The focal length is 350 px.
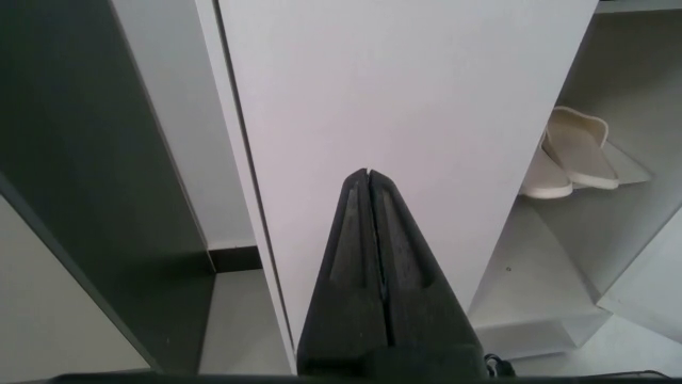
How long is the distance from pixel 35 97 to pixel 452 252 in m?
0.427

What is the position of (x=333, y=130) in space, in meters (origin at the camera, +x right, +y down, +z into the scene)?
(-0.006, -0.054, 0.277)

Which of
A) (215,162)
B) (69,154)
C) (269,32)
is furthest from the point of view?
(215,162)

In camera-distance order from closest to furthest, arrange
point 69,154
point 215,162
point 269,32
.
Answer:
point 269,32 → point 69,154 → point 215,162

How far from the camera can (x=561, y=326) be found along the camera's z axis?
0.618 metres

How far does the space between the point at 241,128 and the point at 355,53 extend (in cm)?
10.1

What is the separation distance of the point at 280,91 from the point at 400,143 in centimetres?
10.7

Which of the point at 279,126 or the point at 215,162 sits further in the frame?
the point at 215,162

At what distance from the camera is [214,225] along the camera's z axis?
0.681 m

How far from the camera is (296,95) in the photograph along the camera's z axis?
25.5 cm

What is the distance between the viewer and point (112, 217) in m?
0.394

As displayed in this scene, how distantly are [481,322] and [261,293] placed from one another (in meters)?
0.427

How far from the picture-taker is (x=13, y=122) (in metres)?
0.272

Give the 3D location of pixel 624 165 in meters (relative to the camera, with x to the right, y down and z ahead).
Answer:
(0.374, -0.042, 0.449)

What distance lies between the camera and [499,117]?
28.7 centimetres

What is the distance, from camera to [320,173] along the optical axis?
0.300 meters

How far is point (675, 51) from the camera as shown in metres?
0.399

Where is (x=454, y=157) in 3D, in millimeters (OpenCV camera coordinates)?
(102, -36, 307)

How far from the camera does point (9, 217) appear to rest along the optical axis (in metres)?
0.287

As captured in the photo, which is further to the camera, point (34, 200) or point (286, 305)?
point (286, 305)

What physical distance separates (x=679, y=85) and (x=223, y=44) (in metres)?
0.500

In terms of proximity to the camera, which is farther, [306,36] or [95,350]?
[95,350]

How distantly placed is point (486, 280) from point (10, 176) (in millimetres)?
599
